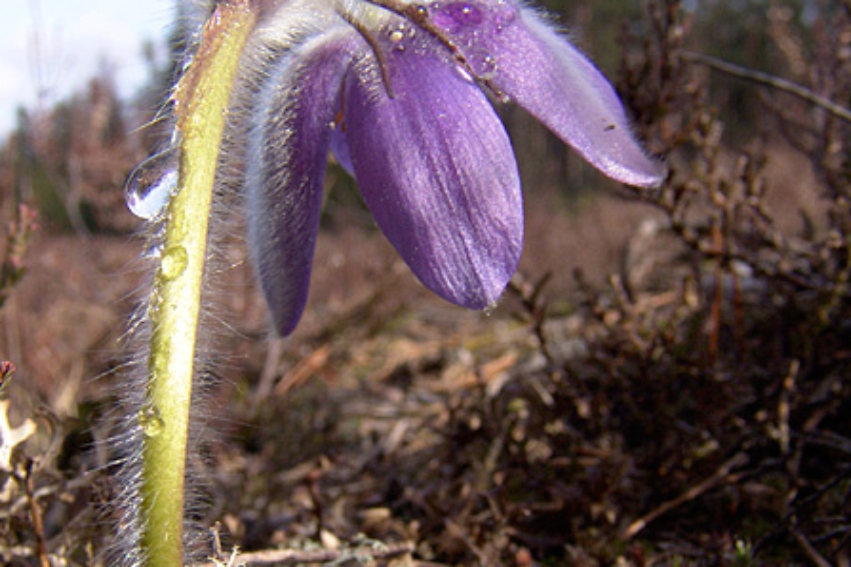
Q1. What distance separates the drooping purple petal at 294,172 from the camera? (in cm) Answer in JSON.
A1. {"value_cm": 11.6}

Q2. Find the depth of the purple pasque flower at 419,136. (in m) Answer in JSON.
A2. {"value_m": 0.109}

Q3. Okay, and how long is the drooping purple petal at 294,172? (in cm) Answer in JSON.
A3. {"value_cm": 3.2}

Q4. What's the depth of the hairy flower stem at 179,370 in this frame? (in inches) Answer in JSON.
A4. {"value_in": 3.9}

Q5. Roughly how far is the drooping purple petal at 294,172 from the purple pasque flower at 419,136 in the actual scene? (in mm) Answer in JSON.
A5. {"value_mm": 15}

